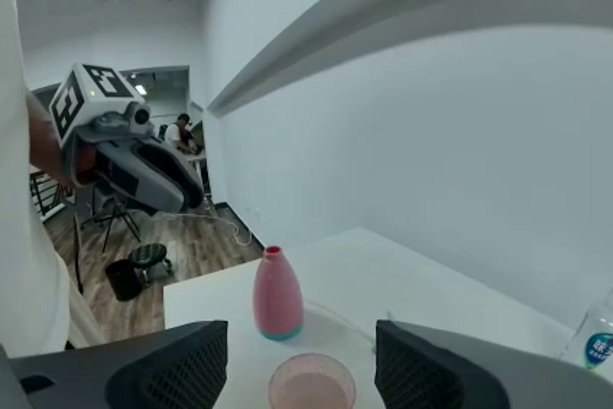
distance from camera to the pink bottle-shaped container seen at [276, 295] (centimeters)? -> 31
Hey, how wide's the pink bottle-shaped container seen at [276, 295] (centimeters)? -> 7
